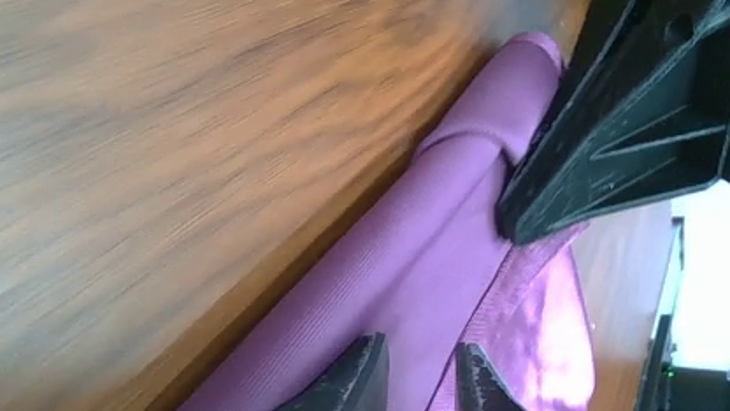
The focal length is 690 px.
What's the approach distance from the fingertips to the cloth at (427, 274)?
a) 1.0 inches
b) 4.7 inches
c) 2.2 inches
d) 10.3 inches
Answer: a)
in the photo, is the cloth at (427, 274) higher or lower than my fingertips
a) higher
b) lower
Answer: a)
